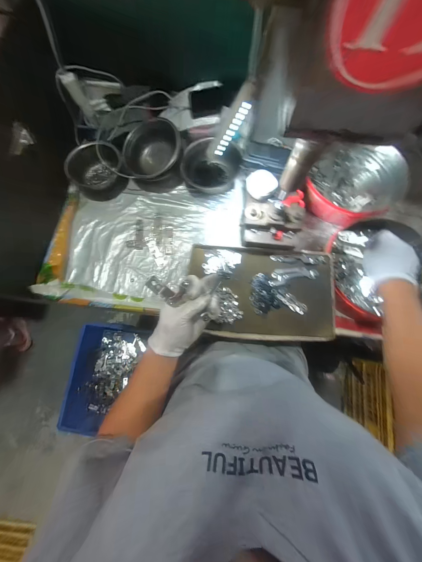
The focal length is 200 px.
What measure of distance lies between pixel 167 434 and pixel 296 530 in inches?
5.62

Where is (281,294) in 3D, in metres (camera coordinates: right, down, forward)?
(0.149, 0.029, 0.430)

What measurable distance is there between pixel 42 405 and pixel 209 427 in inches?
51.30

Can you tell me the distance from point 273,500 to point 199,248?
1.316ft

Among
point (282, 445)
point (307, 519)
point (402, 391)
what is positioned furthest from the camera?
point (402, 391)

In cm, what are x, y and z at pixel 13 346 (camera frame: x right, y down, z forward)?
(-106.0, 35.0, 108.3)

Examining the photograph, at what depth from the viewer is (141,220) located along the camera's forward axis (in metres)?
0.56

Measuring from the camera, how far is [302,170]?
0.28 metres

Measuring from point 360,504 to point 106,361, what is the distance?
1.16 meters

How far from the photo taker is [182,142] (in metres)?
0.55

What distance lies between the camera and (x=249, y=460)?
21.1cm

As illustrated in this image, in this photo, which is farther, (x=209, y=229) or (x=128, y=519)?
(x=209, y=229)

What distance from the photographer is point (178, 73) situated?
56.9cm

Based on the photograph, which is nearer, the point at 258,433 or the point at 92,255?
the point at 258,433

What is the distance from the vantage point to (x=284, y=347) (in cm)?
51.2

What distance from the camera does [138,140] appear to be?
0.55 meters

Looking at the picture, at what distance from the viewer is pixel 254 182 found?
1.416ft

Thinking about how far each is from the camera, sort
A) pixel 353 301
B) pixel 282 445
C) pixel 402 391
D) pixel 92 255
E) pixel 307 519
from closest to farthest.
pixel 307 519 → pixel 282 445 → pixel 402 391 → pixel 353 301 → pixel 92 255

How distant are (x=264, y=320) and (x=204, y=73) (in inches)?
27.98

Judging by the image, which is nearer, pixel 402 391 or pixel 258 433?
pixel 258 433

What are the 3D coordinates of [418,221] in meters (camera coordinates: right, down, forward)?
(0.555, -0.159, 0.538)

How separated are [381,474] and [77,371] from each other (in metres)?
1.13

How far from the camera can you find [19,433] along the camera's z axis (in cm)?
104.6
